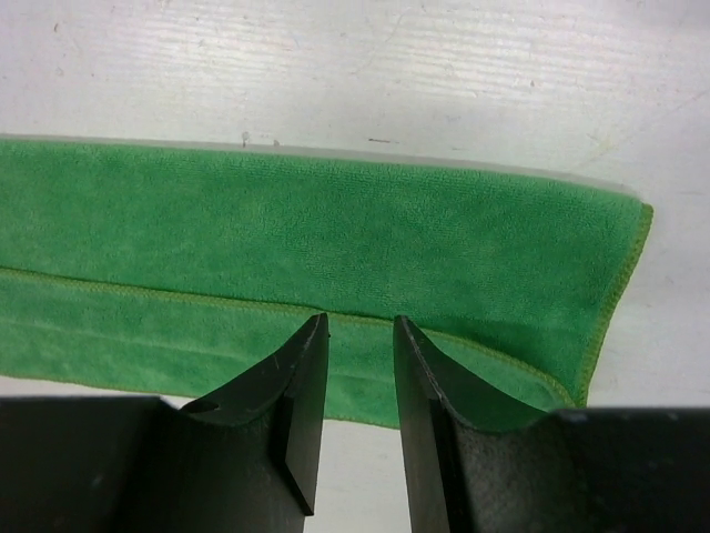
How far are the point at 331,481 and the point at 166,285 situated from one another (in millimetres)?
152

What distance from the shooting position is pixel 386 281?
210 mm

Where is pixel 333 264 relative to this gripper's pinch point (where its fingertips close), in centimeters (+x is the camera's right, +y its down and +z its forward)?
(-1.3, -2.2, 6.2)

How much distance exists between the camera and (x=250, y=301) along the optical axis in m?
0.226

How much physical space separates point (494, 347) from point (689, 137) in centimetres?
11.9

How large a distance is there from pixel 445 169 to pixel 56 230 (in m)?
0.206

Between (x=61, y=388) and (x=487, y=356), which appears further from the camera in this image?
(x=61, y=388)

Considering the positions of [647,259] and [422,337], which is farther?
[647,259]

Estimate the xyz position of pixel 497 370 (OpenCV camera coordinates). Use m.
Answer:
(0.062, 0.045, 0.202)

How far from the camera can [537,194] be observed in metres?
0.181

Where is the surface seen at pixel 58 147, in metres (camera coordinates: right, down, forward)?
(-0.151, -0.062, 0.213)

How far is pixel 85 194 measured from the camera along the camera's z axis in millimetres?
219

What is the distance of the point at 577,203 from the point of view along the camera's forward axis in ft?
0.583

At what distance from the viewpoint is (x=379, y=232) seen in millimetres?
200

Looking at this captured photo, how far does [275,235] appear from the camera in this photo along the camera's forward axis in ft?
0.690

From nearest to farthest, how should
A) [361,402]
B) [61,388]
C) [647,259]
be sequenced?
[647,259] → [361,402] → [61,388]

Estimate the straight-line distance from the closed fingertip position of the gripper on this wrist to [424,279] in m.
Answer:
0.066

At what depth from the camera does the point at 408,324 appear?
0.437 ft

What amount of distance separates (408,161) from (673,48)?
10.7 cm

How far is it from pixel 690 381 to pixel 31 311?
1.166ft

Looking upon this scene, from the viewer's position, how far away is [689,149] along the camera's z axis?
0.566 ft

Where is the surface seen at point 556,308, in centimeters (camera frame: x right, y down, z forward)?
(8.8, 1.6, 19.9)

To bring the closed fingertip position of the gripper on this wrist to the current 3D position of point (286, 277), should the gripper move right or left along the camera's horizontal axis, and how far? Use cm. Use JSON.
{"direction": "left", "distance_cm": 3.7}

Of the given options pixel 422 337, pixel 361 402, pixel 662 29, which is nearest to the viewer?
pixel 422 337

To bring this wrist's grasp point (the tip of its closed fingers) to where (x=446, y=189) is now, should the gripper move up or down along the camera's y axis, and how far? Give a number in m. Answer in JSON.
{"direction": "up", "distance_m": 0.054}

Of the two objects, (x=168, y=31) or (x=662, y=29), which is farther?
(x=168, y=31)

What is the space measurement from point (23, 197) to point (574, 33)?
0.893ft
